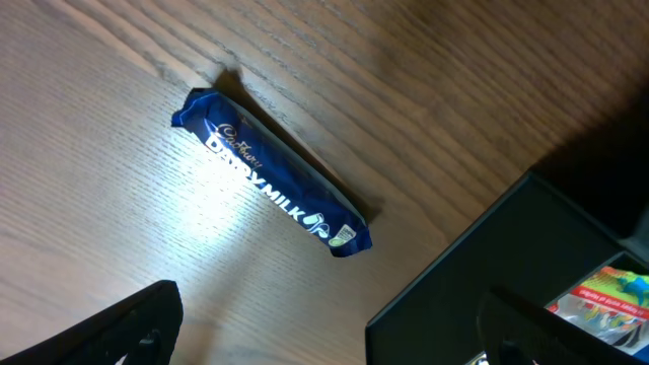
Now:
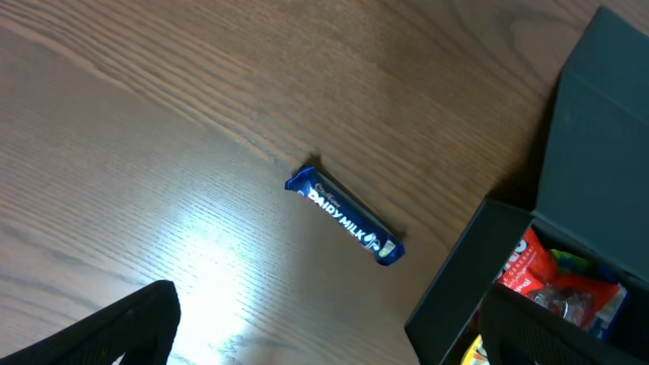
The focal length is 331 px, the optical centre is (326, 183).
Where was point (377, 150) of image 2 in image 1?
[344, 67]
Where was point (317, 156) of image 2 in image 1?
[235, 70]
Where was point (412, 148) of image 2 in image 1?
[410, 68]
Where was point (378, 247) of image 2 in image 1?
[327, 235]
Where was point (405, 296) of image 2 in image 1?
[371, 291]
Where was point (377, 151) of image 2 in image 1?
[344, 69]
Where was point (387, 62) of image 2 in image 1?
out of view
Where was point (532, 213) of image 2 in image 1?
[624, 242]
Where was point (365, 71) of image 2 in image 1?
out of view
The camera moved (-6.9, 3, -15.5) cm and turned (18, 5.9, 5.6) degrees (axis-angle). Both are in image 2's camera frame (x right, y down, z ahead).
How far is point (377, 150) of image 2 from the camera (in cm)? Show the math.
Match in image 1: (344, 67)
Lens distortion: small
Without the rotation = (344, 67) rotated by (-18, -5.9, -5.6) degrees = (304, 176)
Shift in x = 304 - 377 = -73 px
Pixels from centre = 304 - 326 = -22 px
Depth = (focal length × move right - pixels from centre × move ahead) / shift = (331 × (-6.9) - (-22) × (-15.5)) / (-73) = (-2283.9 - 341) / (-73) = -2624.9 / (-73) = 36.0 cm
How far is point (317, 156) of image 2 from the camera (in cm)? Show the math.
Match in image 1: (235, 70)
Lens distortion: small
Without the rotation = (235, 70) rotated by (-18, -5.9, -5.6) degrees = (197, 187)
Shift in x = 197 - 317 = -120 px
Pixels from centre = 197 - 326 = -129 px
Depth = (focal length × move right - pixels from centre × move ahead) / shift = (331 × (-6.9) - (-129) × (-15.5)) / (-120) = (-2283.9 - 1999.5) / (-120) = -4283.4 / (-120) = 35.7 cm
